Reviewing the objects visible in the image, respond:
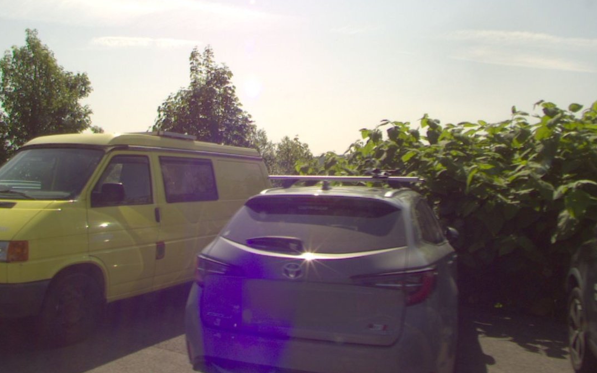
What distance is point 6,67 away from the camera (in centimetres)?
2437

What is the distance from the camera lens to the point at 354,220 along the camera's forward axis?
11.2 ft

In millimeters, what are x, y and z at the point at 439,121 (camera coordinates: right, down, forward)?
(2129, -965, 8516)

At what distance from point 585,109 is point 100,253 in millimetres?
6275

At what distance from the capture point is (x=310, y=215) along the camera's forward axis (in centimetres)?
355

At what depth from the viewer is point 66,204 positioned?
185 inches

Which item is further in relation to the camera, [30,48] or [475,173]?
[30,48]

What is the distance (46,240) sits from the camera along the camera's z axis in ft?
14.7

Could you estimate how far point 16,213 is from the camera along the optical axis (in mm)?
4506

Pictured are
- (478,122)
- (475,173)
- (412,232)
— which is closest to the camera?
(412,232)

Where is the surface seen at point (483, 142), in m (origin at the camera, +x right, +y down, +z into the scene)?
(2.88, -0.68, 8.85)

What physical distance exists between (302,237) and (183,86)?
39.8 feet

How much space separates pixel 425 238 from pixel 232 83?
455 inches

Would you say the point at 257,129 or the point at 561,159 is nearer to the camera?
the point at 561,159

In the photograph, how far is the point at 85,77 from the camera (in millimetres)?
25633

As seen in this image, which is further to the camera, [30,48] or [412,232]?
[30,48]

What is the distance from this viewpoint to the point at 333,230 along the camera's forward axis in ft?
11.1

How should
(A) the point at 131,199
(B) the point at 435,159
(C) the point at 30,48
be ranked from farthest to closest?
(C) the point at 30,48, (B) the point at 435,159, (A) the point at 131,199

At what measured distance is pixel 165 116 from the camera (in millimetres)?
13843

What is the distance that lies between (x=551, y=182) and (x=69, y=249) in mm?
5381

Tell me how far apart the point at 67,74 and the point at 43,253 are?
23952 mm

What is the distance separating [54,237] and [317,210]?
2452 mm

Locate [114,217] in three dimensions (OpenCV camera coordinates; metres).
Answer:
(-1.81, 0.30, 5.19)
